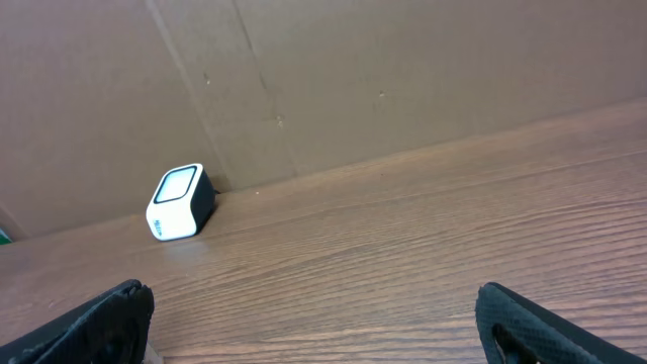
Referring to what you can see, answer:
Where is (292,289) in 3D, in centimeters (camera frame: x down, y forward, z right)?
(12.4, 37.4, -3.2)

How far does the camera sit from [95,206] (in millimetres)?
766

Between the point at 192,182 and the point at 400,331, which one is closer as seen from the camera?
the point at 400,331

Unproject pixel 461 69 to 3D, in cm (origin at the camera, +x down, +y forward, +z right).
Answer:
(-18.4, 53.9, 23.3)

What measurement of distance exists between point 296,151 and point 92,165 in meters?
0.46

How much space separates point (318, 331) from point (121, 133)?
1.928ft

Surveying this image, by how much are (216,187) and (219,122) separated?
147mm

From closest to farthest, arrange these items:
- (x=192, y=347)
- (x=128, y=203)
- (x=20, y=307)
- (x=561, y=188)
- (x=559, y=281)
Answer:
1. (x=559, y=281)
2. (x=192, y=347)
3. (x=561, y=188)
4. (x=20, y=307)
5. (x=128, y=203)

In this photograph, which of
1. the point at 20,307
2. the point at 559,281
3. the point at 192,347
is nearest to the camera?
the point at 559,281

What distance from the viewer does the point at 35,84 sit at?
637 mm

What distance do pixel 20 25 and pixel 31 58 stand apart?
55 mm

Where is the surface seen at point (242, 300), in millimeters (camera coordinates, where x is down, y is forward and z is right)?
(141, 384, -92)

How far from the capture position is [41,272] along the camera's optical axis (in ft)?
2.02

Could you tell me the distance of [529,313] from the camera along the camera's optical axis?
7.3 cm

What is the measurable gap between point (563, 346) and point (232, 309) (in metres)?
0.36

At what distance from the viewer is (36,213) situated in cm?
79.7

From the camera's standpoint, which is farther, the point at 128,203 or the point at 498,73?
the point at 128,203

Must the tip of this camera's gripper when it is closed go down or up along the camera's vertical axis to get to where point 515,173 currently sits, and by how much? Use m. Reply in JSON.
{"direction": "up", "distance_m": 0.045}

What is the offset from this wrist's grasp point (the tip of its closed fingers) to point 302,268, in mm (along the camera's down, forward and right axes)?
(73, 309, -22)

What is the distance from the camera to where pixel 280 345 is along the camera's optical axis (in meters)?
0.31

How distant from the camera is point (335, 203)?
521mm

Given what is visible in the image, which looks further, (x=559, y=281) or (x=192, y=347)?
(x=192, y=347)

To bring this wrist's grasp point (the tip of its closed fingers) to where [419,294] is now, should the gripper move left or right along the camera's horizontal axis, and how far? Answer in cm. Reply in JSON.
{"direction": "right", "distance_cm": 9.5}

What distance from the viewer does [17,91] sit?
64.9 cm

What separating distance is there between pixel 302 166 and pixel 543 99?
1.437ft

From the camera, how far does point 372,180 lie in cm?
55.3

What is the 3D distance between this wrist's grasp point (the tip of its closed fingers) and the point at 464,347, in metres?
0.22
